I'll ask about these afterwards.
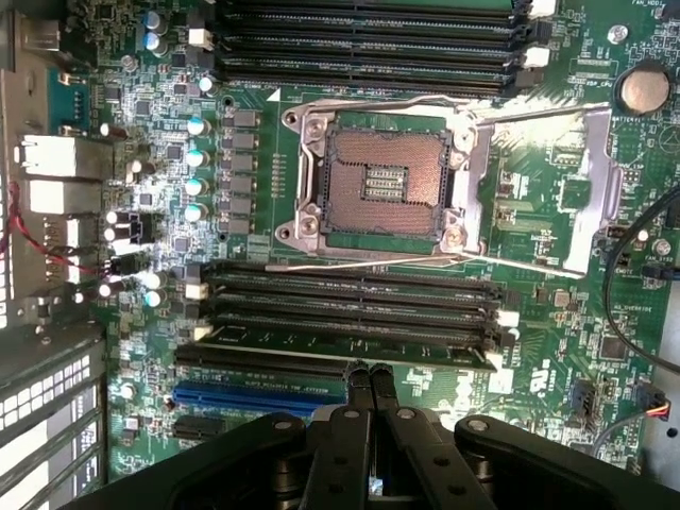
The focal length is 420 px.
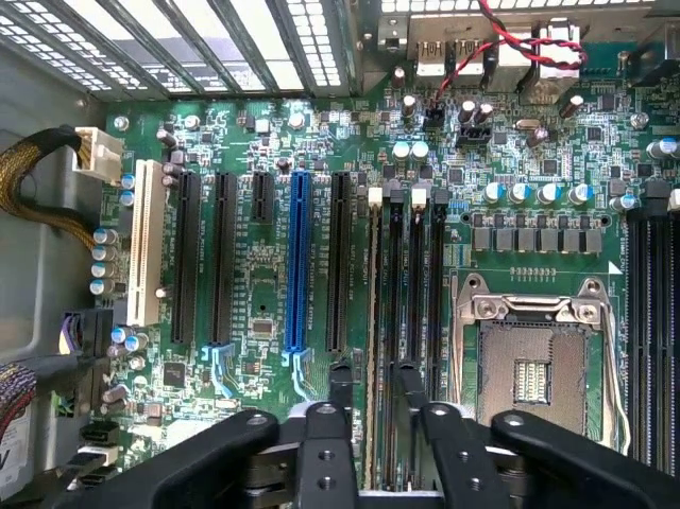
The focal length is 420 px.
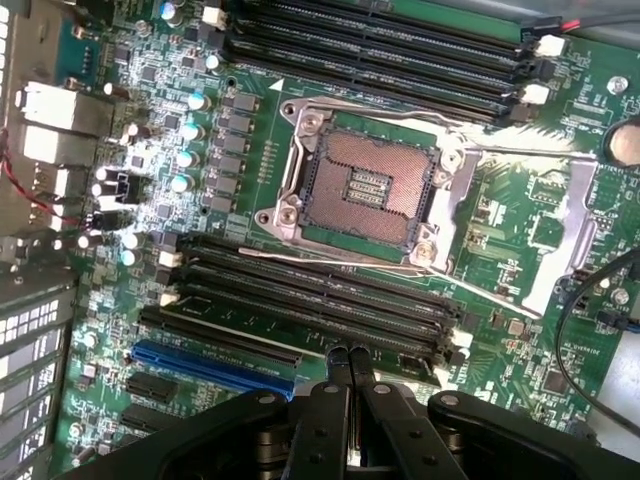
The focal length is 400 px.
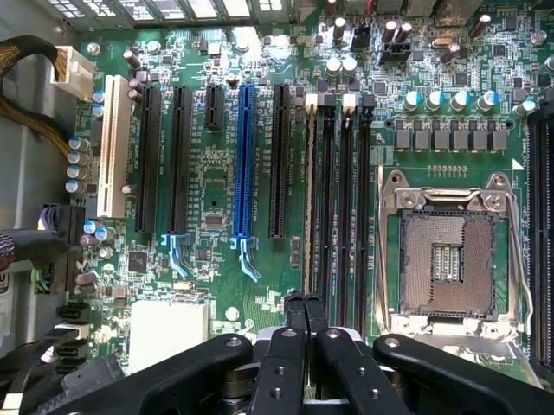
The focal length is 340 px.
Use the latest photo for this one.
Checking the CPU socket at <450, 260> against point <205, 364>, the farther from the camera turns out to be the CPU socket at <450, 260>.
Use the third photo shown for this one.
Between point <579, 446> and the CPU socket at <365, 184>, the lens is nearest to point <579, 446>.
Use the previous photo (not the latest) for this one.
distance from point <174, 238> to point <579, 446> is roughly 171 mm
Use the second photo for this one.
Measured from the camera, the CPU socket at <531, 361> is 200 mm away.
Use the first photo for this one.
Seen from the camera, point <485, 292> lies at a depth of 202 mm.
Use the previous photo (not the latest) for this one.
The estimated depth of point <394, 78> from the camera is 186 mm.
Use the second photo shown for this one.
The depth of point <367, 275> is 212 mm.
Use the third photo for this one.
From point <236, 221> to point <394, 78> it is 105 mm.
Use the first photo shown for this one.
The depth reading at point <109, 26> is 203 mm.
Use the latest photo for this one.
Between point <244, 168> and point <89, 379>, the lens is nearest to point <89, 379>.
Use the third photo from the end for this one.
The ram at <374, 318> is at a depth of 209 mm.
